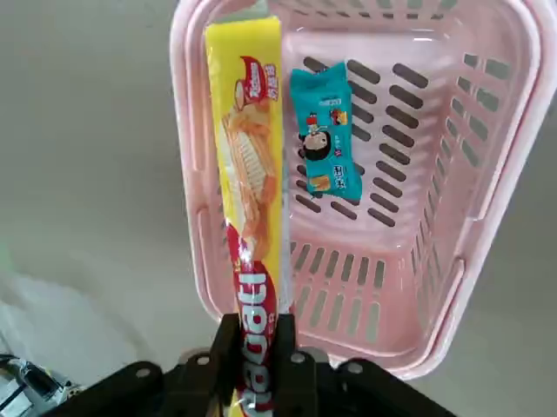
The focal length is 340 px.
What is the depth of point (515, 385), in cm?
41.2
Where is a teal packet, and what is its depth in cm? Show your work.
Location: (322, 95)
Opposite edges: (318, 73), (336, 196)
Size in pixels = √((336 - 318)² + (196 - 73)²) = 124 px
True size ≈ 11.6 cm
Distance from the camera = focal length · true size / size in pixels = 340 · 11.6 / 124 = 31.8 cm
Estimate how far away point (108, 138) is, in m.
0.440
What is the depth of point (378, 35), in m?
0.290
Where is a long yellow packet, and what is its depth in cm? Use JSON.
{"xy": [242, 48], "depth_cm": 10.2}
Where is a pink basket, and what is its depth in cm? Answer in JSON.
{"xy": [453, 77], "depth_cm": 27.6}
